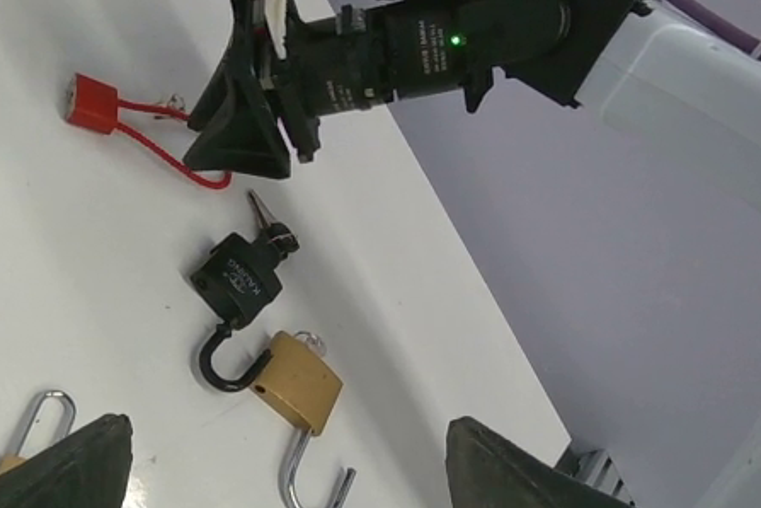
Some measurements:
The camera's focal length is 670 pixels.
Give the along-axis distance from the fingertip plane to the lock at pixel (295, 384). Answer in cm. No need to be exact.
20 cm

